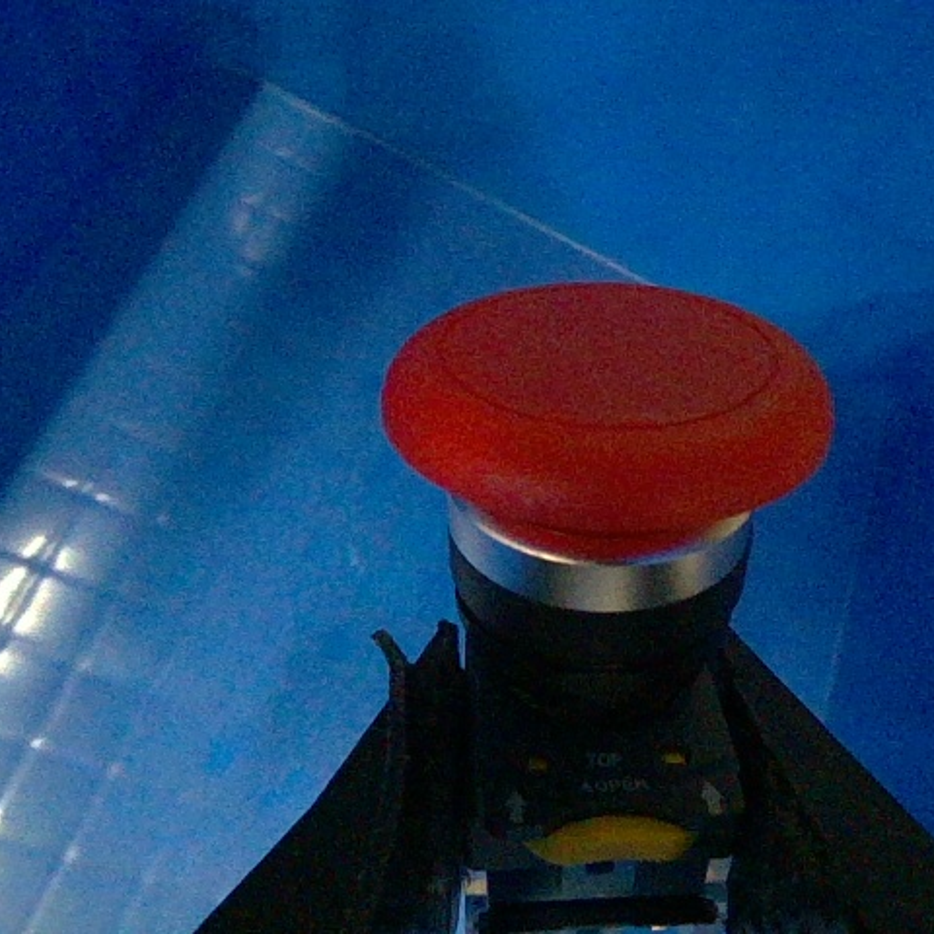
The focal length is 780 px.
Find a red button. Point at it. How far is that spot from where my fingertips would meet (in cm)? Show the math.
Where the fingertips would meet: at (591, 650), depth ≈ 10.0 cm
Red button: at (608, 419), depth ≈ 6.4 cm
Ahead = object depth - fingertip depth = 6.4 - 10.0 = -3.6 cm
Right of the fingertips ≈ -0.1 cm
Down from the fingertips ≈ -2.7 cm
Total distance = √(ahead² + right² + down²) = √((-3.6)² + (-0.1)² + (-2.7)²) = 4.5 cm
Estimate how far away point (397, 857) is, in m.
0.065
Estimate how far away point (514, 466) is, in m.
0.061
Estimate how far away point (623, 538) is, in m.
0.065
